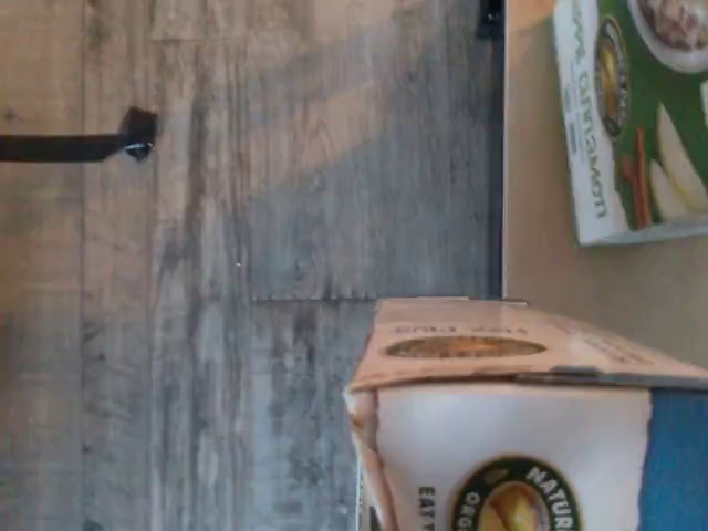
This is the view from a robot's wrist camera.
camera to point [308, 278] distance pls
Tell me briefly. Relative to the camera, point [308, 278] sits at a depth of 444 millimetres.
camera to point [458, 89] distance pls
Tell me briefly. Relative to the camera, point [458, 89] sits at a depth of 443 millimetres.
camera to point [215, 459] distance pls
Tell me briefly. Relative to the camera, point [215, 459] sits at a depth of 444 millimetres.
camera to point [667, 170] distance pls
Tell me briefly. Relative to the camera, point [667, 170] sits at a depth of 234 millimetres.
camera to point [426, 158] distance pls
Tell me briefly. Relative to the camera, point [426, 158] sits at a depth of 443 millimetres.
